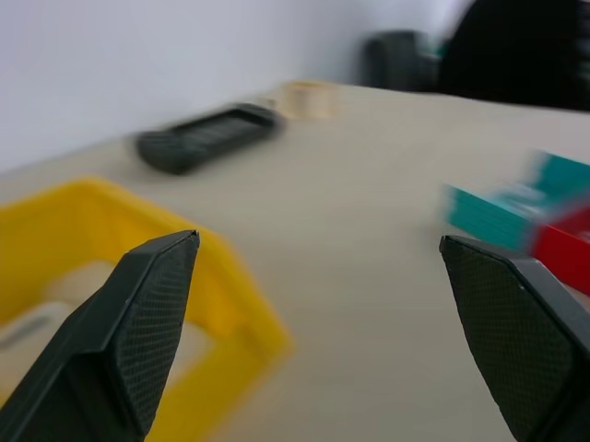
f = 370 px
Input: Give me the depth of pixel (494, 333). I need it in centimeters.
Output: 7.5
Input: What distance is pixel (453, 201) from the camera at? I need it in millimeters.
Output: 346
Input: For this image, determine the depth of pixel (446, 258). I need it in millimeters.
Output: 98
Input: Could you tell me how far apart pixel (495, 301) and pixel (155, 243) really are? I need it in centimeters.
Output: 7.9
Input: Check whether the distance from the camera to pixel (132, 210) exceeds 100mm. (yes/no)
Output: yes
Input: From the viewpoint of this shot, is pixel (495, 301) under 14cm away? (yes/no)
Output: yes
